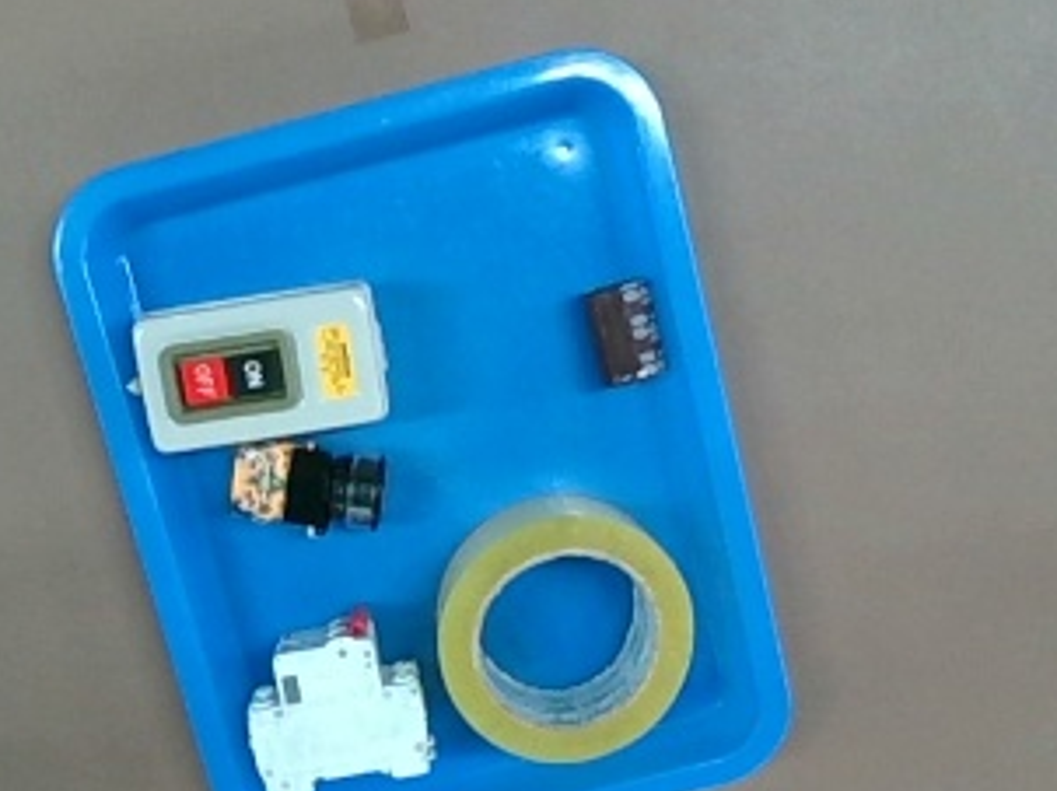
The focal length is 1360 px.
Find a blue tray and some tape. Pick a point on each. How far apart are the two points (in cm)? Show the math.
Blue tray: at (491, 194), depth ≈ 59.8 cm
Tape: at (544, 726), depth ≈ 59.8 cm
Gap in the image plane ≈ 23.5 cm
Depth gap = 59.8 - 59.8 = 0.0 cm
Distance = √(gap in the image plane² + depth gap²) = √(23.5² + 0.0²) = 23.5 cm
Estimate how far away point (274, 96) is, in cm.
58.9
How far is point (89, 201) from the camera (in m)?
0.57
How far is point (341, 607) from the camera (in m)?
0.63
